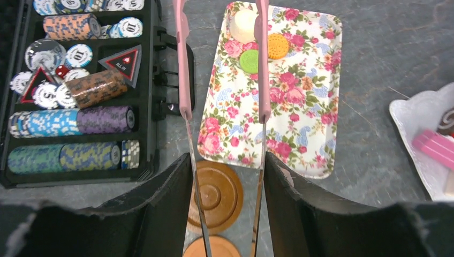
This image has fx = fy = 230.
gripper left or right of the brown saucer at column 221, row 187? -> Right
Relative position in the image: is the brown saucer at column 221, row 187 right or left of the floral tray at column 301, row 125? -> Left
Does a forward move of 260 millimeters leave the gripper's fingertips short of the floral tray at column 301, row 125? -> No
